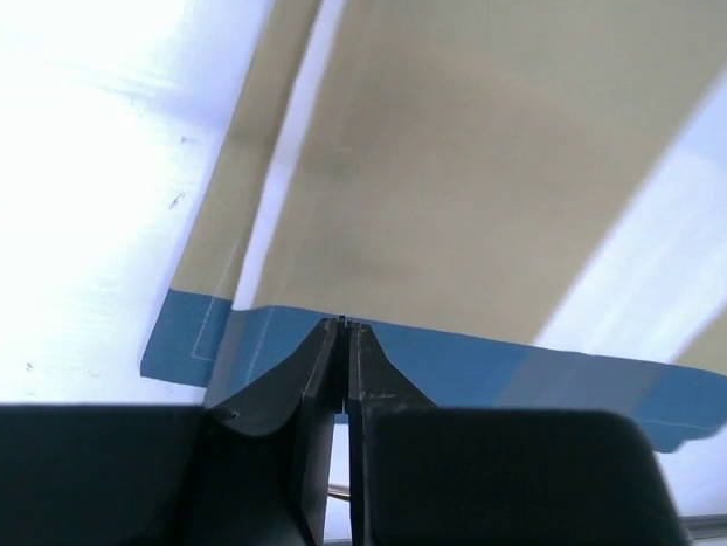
[INFO] farther from camera (the point at (x=588, y=171) vs the point at (x=105, y=255)): point at (x=588, y=171)
[INFO] the point at (x=588, y=85) distance to camera (centimetres): 19.7
[INFO] nearer of the point at (x=434, y=163) and the point at (x=696, y=159): point at (x=434, y=163)
[INFO] proximity winner the point at (x=88, y=186) vs the point at (x=59, y=448): point at (x=59, y=448)
[INFO] Euclidean the point at (x=434, y=163)–the point at (x=105, y=255) (centimetres): 14.4
[INFO] the point at (x=59, y=448) / the point at (x=696, y=159) distance (centimetres): 28.8
